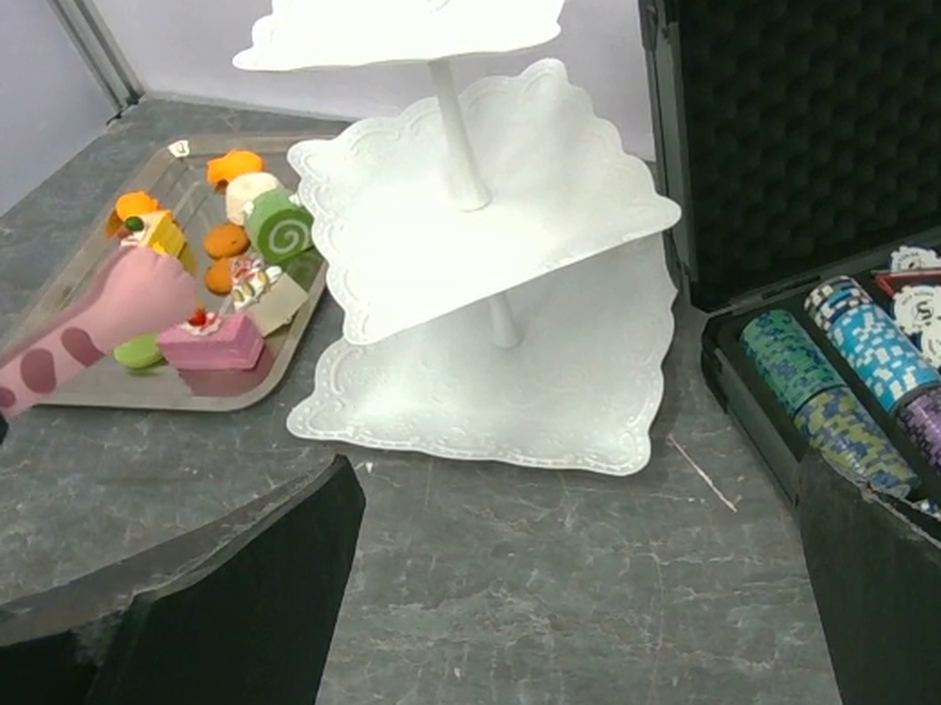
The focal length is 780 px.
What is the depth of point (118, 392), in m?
0.586
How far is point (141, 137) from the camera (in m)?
0.827
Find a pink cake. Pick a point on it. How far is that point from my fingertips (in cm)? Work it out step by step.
Where the fingertips would meet: pixel (575, 475), depth ~ 15.0 cm
Pink cake: pixel (213, 343), depth ~ 56.6 cm
Ahead = object depth - fingertip depth = 56.6 - 15.0 = 41.6 cm
Right of the fingertips ~ -26.9 cm
Down from the fingertips ~ -4.9 cm
Distance = sqrt(ahead**2 + right**2 + down**2) = sqrt(41.6**2 + (-26.9)**2 + (-4.9)**2) = 49.8 cm
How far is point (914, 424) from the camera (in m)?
0.427
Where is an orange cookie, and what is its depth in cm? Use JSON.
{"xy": [229, 238], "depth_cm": 67.8}
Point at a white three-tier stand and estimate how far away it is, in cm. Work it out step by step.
Location: (484, 202)
Edge pixels: (312, 212), (678, 212)
Span in pixels = 678 - 312 = 366 px
True span ~ 22.1 cm
Depth = focal length * true span / span in pixels = 780 * 22.1 / 366 = 47.1 cm
